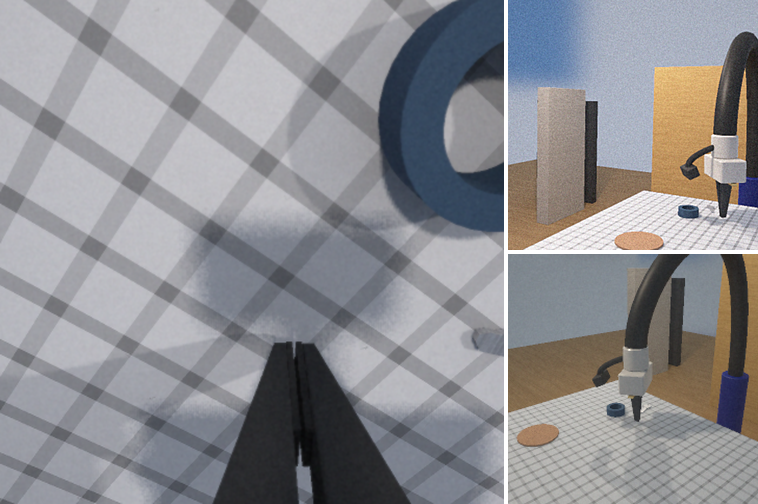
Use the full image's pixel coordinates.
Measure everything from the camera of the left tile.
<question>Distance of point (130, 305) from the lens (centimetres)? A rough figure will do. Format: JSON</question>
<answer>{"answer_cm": 13}</answer>
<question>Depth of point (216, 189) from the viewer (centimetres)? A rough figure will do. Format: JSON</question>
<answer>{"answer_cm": 11}</answer>
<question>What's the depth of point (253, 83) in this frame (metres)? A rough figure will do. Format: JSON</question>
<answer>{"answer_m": 0.10}</answer>
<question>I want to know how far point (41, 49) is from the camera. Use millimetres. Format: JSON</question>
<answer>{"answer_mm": 97}</answer>
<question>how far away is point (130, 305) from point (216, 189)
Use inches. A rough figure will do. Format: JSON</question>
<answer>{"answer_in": 2}</answer>
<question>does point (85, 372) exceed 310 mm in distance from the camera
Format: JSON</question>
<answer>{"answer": false}</answer>
